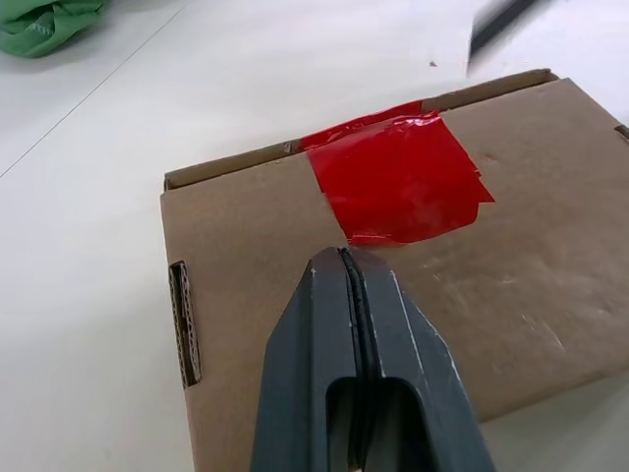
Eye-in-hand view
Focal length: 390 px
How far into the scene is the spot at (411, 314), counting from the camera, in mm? 67 mm from the camera.
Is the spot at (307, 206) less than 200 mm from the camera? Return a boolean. true
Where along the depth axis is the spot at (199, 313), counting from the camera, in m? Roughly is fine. 0.10 m, roughly.
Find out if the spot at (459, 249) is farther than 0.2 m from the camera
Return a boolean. false
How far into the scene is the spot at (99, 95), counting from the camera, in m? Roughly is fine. Maybe 0.26 m.
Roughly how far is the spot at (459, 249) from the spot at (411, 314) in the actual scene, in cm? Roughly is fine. 5 cm or so.
